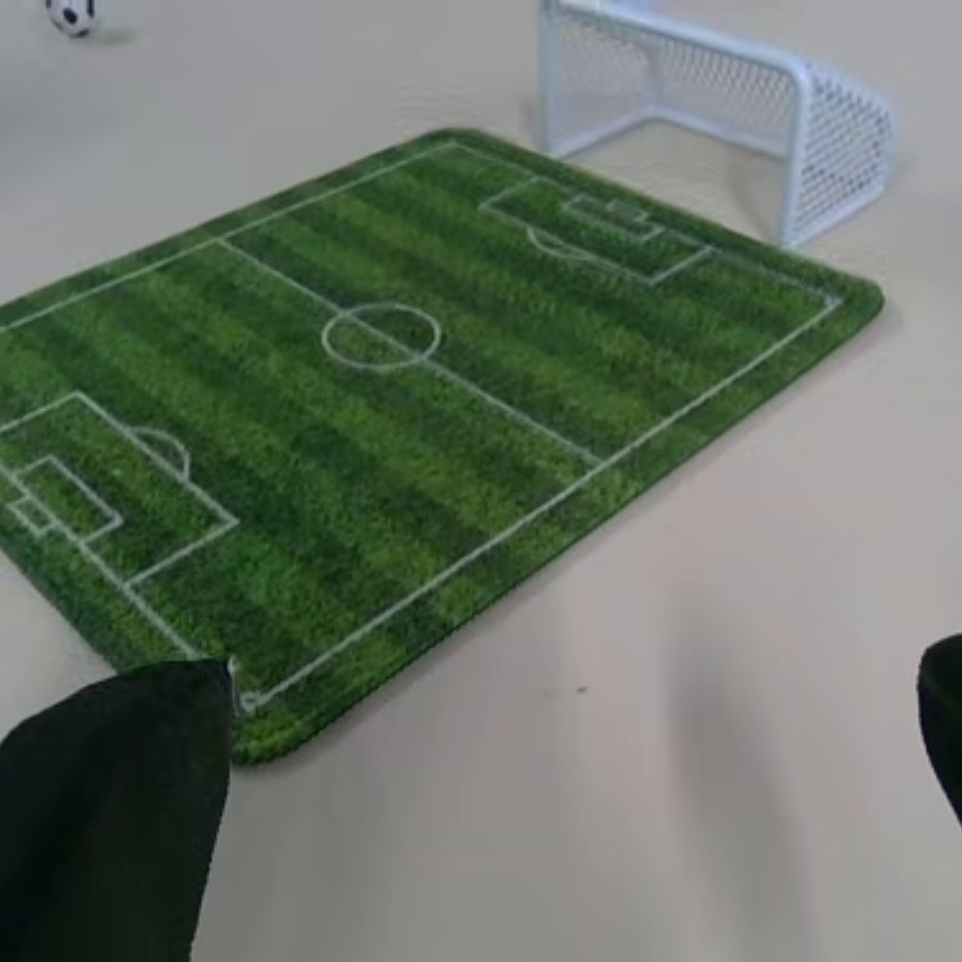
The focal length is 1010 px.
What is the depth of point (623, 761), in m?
0.190
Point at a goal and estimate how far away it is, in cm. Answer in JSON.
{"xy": [708, 108], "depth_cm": 38.7}
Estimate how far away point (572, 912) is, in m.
0.169
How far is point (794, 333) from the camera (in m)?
0.289
